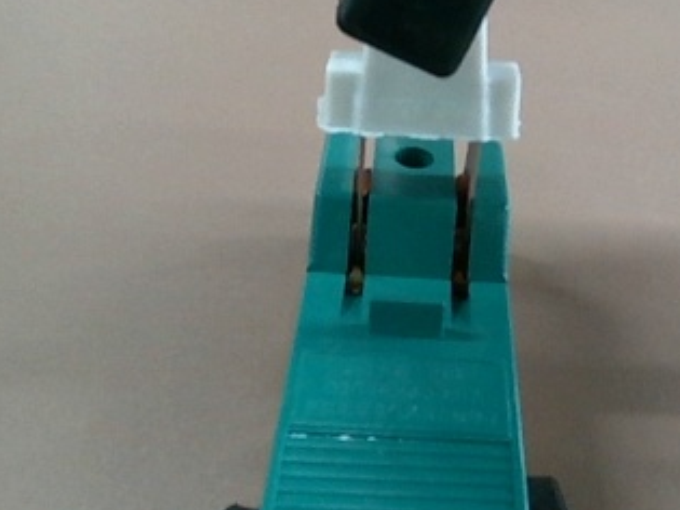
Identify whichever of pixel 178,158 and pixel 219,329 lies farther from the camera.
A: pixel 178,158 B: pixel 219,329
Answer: A
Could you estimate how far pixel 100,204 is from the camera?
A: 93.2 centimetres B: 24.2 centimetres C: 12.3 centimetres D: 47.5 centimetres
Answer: B
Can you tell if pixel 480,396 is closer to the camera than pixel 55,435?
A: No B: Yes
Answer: B
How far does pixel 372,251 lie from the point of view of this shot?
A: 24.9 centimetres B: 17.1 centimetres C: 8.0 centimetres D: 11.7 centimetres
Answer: B
